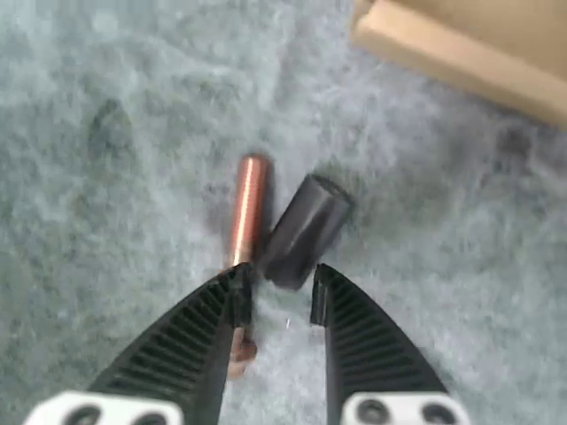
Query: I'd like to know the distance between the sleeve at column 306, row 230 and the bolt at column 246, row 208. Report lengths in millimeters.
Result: roughly 22 mm
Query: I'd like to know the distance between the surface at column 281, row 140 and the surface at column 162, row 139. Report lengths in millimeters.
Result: roughly 41 mm
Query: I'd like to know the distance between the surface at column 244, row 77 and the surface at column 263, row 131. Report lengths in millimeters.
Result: roughly 18 mm
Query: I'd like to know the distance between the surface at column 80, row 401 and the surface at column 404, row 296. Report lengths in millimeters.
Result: roughly 105 mm
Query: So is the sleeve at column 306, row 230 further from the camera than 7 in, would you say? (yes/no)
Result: no
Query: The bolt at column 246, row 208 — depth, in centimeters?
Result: roughly 13.3 cm
